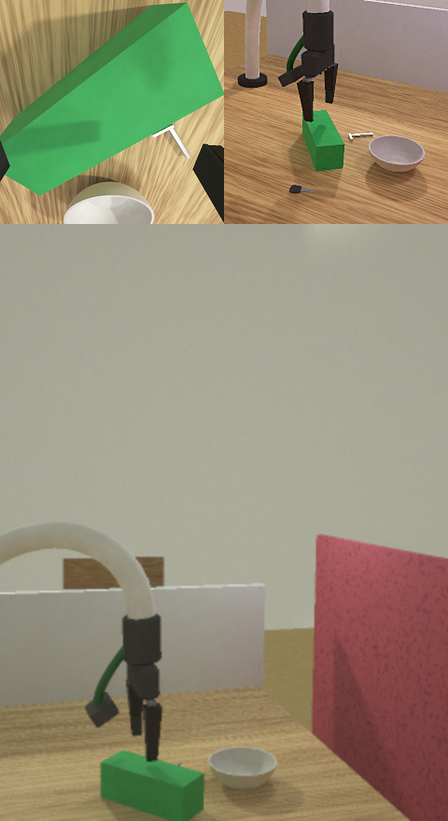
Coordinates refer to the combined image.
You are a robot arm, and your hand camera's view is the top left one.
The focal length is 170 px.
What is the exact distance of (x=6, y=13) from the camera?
116 millimetres

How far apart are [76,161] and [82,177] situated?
11.1 centimetres

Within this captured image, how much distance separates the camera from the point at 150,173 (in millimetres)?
222

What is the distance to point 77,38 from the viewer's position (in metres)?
0.129

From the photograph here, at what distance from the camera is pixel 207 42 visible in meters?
0.139

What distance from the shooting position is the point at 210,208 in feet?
0.917

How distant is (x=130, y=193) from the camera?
191mm

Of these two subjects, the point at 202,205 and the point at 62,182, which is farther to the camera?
the point at 202,205

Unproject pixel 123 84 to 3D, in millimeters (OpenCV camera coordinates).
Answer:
(6, -15, 92)

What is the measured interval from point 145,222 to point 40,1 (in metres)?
0.271

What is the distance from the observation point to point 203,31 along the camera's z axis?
0.135m

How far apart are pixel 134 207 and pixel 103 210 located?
0.048m

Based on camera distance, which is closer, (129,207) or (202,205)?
(129,207)

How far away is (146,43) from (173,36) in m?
0.013

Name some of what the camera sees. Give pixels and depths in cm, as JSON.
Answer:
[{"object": "bowl", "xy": [109, 206], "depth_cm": 25.1}, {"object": "block", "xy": [113, 99], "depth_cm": 9.6}, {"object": "hex key", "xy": [175, 138], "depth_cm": 18.4}]

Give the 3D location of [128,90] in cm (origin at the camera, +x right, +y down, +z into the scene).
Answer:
(0.9, -1.2, 9.4)

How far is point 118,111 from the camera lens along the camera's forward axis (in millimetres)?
101

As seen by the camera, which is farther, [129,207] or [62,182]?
[129,207]
